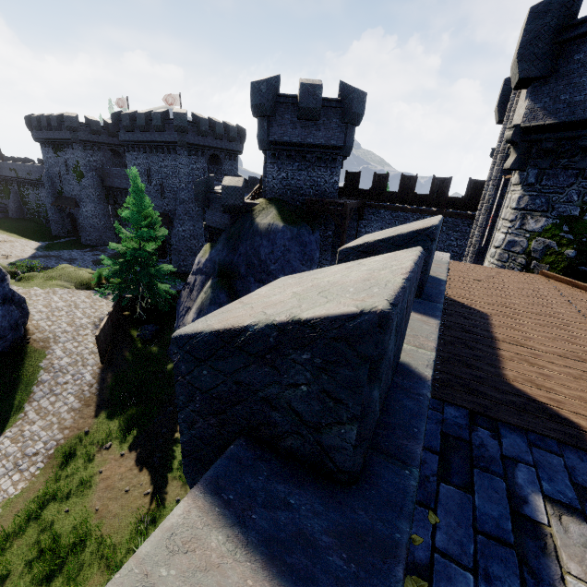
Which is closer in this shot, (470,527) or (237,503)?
(237,503)

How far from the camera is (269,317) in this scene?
1425 millimetres

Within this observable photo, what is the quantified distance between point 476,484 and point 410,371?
1307 mm

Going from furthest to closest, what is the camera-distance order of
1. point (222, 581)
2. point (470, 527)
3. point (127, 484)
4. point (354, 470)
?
point (127, 484) > point (470, 527) > point (354, 470) > point (222, 581)

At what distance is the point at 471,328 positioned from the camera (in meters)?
5.54

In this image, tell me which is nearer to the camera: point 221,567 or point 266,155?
point 221,567

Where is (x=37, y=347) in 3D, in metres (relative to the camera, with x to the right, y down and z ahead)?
(-15.26, 3.20, 17.59)

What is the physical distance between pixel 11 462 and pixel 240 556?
1773 cm

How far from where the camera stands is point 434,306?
3.72 m

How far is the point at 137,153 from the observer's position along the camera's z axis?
3545cm

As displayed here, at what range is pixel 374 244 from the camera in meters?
4.01

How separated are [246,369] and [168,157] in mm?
38221

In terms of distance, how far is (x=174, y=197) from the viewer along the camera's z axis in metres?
34.8

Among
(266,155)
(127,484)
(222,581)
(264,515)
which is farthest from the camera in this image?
(266,155)

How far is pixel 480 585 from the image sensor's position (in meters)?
1.99

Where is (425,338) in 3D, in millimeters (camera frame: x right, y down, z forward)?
(1311, 444, 2946)

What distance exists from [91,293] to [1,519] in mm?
16484

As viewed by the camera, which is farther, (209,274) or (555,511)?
(209,274)

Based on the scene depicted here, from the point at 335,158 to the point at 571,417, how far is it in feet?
61.8

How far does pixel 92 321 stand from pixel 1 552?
13.4 meters

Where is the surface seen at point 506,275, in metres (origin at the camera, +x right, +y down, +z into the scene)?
(6.56, -0.56, 9.11)

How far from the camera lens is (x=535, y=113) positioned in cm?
942

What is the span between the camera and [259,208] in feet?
64.9
